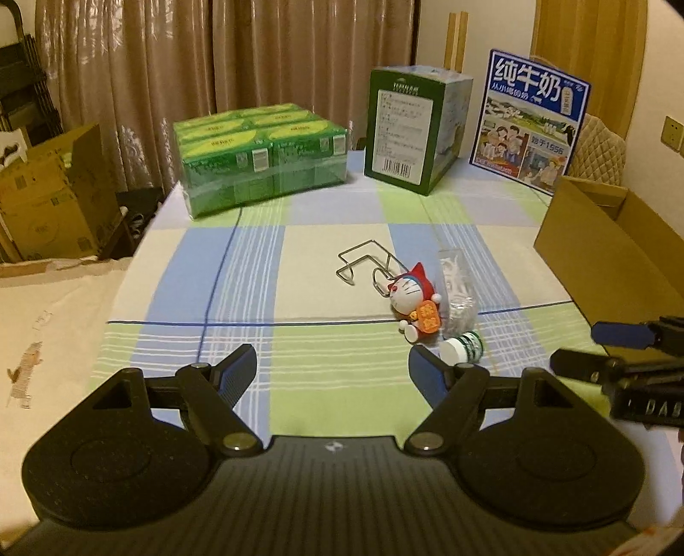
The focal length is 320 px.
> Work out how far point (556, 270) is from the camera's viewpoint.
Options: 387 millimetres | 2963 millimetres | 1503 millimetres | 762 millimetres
387 millimetres
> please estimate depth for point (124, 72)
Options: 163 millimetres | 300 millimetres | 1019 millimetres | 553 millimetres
1019 millimetres
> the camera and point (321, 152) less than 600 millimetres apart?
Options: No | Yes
Yes
